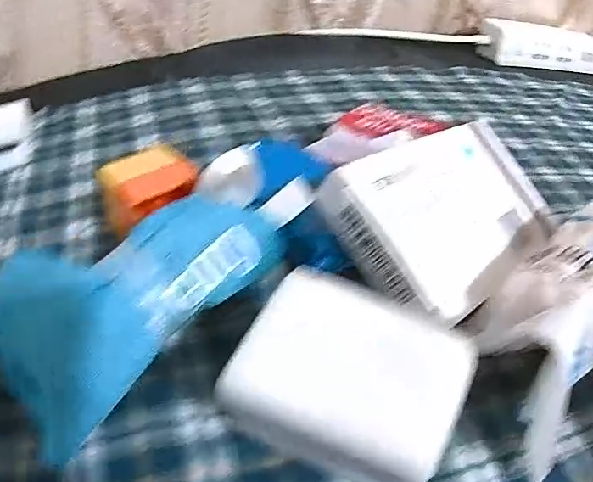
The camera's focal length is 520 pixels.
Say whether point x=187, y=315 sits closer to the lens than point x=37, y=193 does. yep
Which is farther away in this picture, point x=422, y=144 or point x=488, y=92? point x=488, y=92
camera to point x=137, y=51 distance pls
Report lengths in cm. roughly 42.7 cm
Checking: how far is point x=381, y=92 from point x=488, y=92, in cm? roughly 10.3 cm
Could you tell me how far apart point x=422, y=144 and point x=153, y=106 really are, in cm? roughly 21.1 cm
